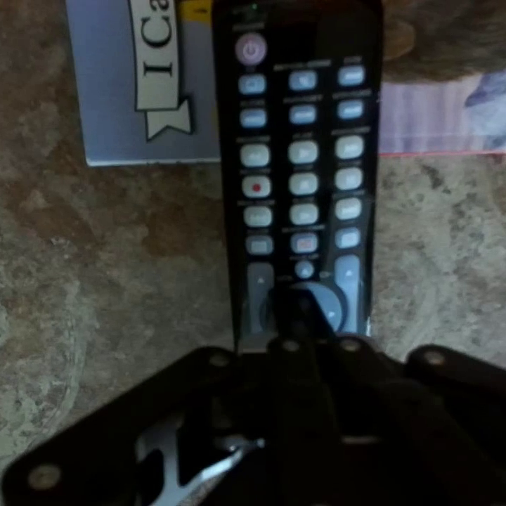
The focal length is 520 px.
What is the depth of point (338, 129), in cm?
14.6
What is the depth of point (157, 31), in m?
0.161
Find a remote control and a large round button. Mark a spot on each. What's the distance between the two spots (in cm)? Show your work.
Remote control: pixel (296, 46), depth: about 13.9 cm
Large round button: pixel (249, 44), depth: about 14.0 cm
Gap across the image: about 1.3 cm
Depth gap = 14.0 - 13.9 = 0.1 cm
Straight-line distance = sqrt(gap across the image^2 + depth gap^2) = sqrt(1.3^2 + 0.1^2) = 1.3 cm
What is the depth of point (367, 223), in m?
0.157
